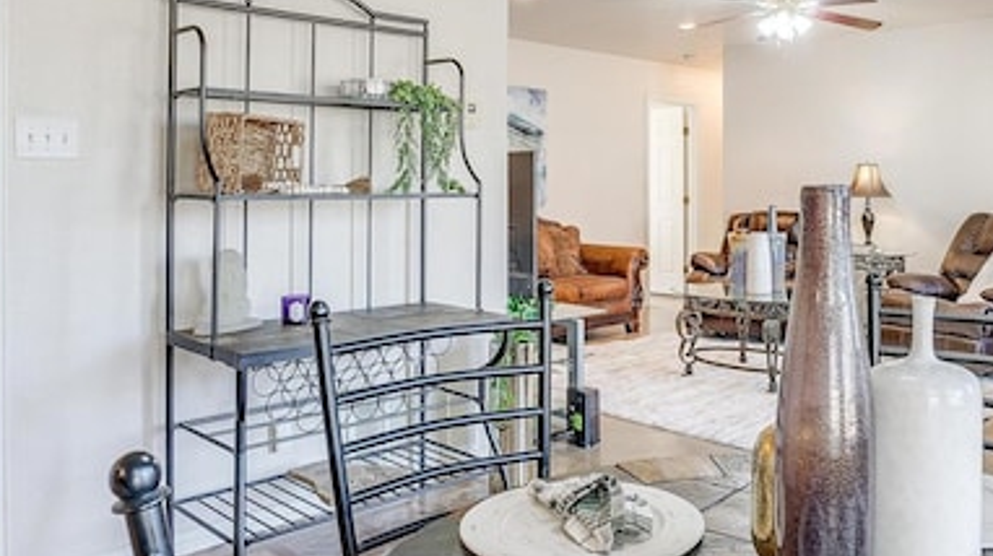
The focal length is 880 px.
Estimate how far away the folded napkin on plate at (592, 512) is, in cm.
114.9
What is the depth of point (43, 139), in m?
2.53
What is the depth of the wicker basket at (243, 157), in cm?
269.9
